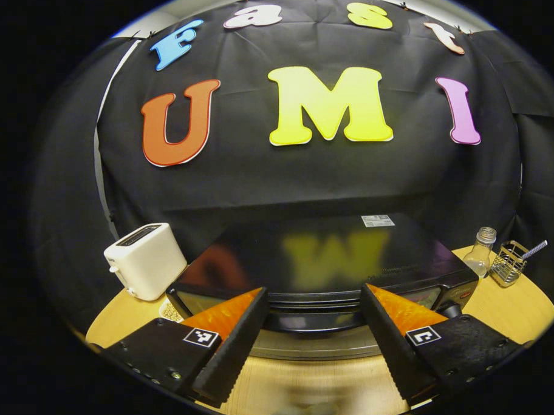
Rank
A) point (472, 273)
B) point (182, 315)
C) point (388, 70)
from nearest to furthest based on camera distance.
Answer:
point (472, 273), point (182, 315), point (388, 70)

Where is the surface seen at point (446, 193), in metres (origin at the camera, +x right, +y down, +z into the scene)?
(0.493, -0.051, 0.411)

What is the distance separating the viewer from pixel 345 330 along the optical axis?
11.0 cm

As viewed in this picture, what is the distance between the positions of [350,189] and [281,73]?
1.365 ft

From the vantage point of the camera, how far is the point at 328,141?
44.3 cm

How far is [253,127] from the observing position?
18.21 inches

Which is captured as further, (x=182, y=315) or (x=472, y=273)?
(x=182, y=315)

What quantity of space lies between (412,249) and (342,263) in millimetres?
81

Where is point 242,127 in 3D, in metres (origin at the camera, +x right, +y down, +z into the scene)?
(-0.100, -0.234, 0.466)

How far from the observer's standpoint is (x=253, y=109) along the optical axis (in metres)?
0.45

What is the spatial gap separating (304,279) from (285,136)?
404mm

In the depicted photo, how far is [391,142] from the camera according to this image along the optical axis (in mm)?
413

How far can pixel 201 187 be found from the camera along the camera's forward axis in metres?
0.51

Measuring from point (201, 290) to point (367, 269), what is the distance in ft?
0.52

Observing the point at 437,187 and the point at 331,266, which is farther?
the point at 437,187

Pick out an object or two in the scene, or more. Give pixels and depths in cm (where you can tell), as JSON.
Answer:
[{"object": "electric oven", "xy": [324, 272], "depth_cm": 16.4}, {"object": "small glass bottle", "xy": [482, 259]}, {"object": "wire basket", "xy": [509, 263]}, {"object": "white toaster", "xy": [145, 269]}]

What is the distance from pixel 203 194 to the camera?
20.29 inches

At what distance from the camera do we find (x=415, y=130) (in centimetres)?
38.9
